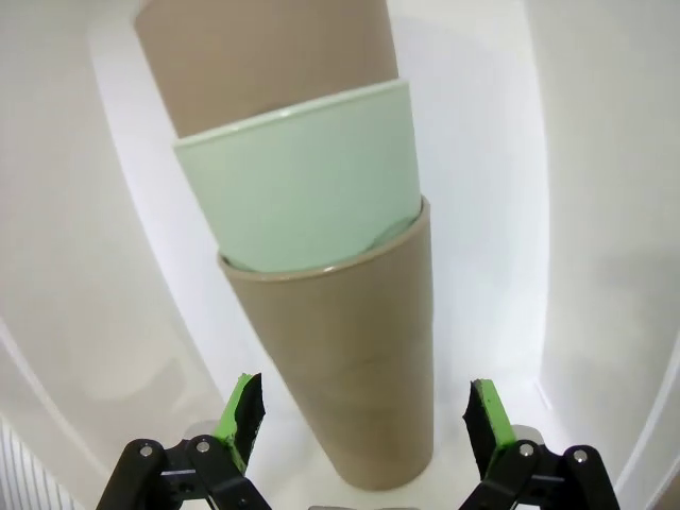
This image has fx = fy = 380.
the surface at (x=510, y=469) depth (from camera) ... 0.079 meters
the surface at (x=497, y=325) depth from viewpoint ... 0.274 meters
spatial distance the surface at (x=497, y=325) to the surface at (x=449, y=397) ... 0.066 meters
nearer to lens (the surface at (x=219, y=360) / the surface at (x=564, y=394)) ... The surface at (x=564, y=394)
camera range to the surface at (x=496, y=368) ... 0.273 meters
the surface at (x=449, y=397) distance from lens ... 0.270 meters
